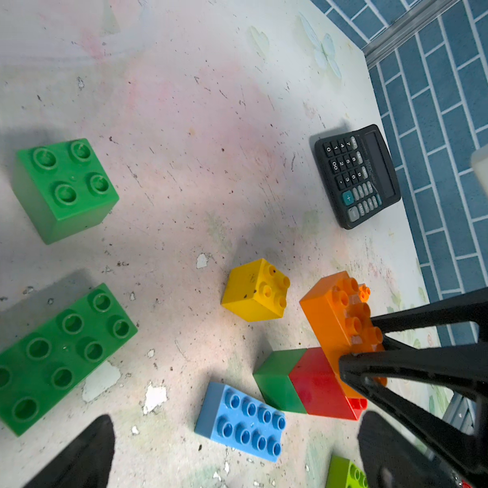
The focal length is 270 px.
[request] Suppose the green brick located at (27, 378) gets carried past the light blue brick located at (236, 421) to its far side. Would it go right or left across the image?
[reply] right
[request] If the image's left-right axis were kept as is, which side of the green square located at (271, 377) would the green brick located at (27, 378) be on: left or right?
[reply] left
[request] If the camera's view of one object were obstructed by the other after lining them up, which would be doing the obstructing, the green brick located at (27, 378) or the green square?
[reply] the green brick
[request] Does the green brick located at (27, 378) miss out on being the more distant of it and the green square from the lens?
[reply] yes
[request] If you crop this photo from the bottom edge upward, is the yellow brick located at (255, 292) the last of the two to be cut away, compared with the green square?
[reply] yes
